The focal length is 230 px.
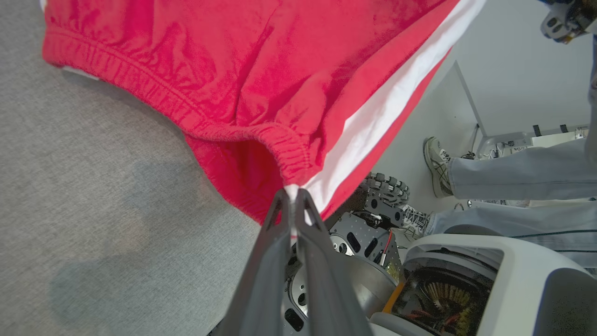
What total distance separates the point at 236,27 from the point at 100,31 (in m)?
0.089

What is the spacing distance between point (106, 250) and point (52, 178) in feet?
0.178

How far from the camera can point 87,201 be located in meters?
0.141

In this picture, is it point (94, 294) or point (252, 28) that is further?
point (252, 28)

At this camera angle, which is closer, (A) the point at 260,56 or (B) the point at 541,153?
(A) the point at 260,56

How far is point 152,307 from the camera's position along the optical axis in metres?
0.166

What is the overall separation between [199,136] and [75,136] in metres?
0.075

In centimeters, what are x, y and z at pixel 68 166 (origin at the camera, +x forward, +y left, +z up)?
(13.5, 14.3, 0.8)

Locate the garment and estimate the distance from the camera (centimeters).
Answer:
[242,79], 17.7 centimeters

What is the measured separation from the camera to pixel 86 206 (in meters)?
0.140

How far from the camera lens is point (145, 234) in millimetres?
162

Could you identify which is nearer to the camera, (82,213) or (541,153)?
(82,213)

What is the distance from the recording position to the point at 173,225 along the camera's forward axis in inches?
6.85

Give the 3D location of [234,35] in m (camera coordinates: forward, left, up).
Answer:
(0.175, 0.050, 0.111)

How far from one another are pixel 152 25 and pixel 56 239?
149 mm

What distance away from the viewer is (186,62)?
0.158 meters

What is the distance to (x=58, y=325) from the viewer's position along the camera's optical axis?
13.0 centimetres

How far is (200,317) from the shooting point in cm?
19.0
